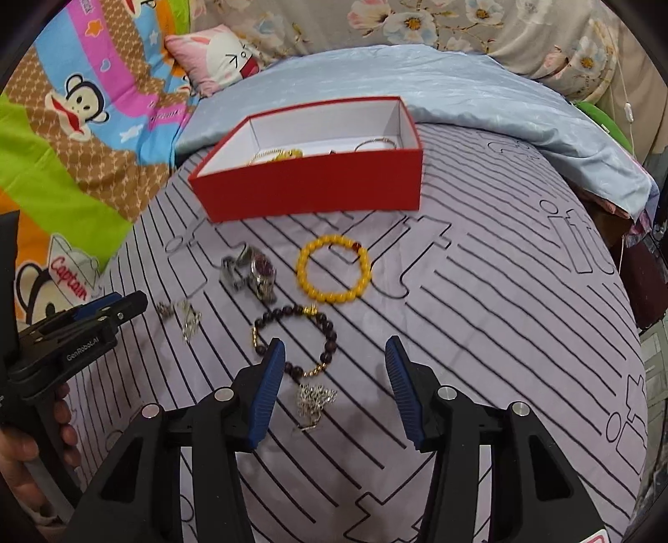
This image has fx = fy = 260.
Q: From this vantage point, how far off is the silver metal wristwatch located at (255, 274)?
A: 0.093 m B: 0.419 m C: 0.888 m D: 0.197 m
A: D: 0.197 m
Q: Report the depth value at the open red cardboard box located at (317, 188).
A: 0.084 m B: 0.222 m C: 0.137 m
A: B: 0.222 m
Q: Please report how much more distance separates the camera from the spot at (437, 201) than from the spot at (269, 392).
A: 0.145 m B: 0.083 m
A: A: 0.145 m
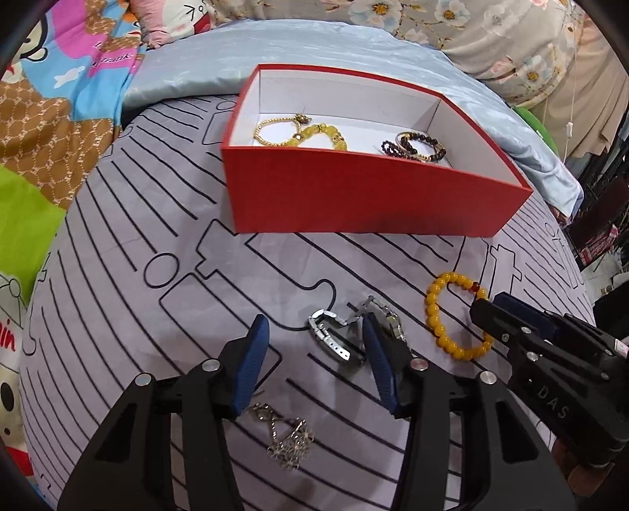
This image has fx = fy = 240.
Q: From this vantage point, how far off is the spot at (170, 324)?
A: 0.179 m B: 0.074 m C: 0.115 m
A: C: 0.115 m
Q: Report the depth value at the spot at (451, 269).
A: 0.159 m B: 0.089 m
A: A: 0.159 m
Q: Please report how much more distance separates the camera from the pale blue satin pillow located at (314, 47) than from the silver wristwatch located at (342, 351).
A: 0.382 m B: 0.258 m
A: B: 0.258 m
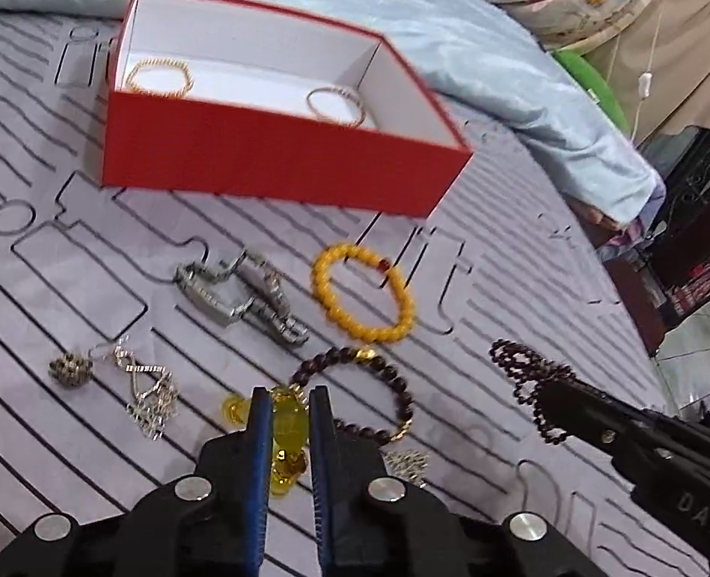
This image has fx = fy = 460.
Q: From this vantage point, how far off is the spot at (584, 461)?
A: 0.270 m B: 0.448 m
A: A: 0.270 m
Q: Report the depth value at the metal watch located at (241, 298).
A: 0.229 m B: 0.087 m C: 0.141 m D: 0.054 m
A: A: 0.229 m
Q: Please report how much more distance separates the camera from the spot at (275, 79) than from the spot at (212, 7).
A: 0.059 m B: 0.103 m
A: A: 0.059 m
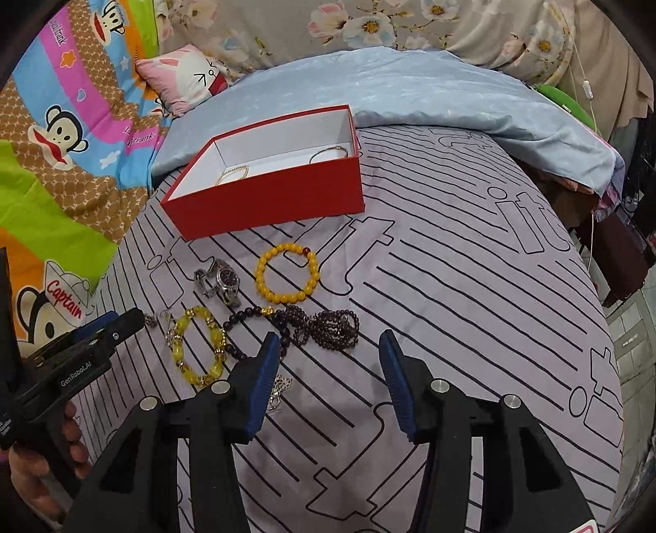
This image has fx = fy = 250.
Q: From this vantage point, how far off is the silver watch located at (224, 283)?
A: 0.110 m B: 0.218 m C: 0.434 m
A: B: 0.218 m
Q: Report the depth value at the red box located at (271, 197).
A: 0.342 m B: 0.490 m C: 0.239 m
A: C: 0.239 m
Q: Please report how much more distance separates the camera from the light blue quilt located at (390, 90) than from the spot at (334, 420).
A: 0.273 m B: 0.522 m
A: A: 0.273 m
